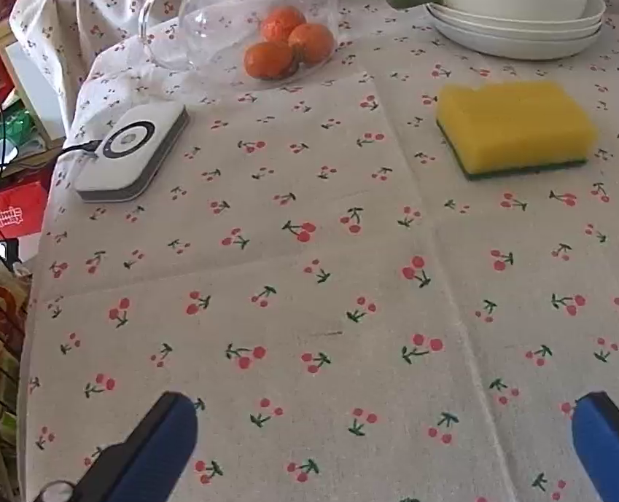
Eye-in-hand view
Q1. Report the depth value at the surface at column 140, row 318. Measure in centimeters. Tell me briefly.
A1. The z-distance from the camera to the surface at column 140, row 318 is 21.8 cm.

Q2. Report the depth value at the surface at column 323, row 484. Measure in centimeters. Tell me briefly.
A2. The z-distance from the camera to the surface at column 323, row 484 is 15.5 cm.

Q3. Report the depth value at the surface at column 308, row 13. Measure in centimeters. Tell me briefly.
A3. The z-distance from the camera to the surface at column 308, row 13 is 36.6 cm.

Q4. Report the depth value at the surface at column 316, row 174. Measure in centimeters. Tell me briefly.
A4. The z-distance from the camera to the surface at column 316, row 174 is 26.7 cm.

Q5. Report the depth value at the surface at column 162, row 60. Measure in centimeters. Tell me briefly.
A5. The z-distance from the camera to the surface at column 162, row 60 is 41.3 cm.

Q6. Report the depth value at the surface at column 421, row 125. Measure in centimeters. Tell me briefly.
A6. The z-distance from the camera to the surface at column 421, row 125 is 28.4 cm.

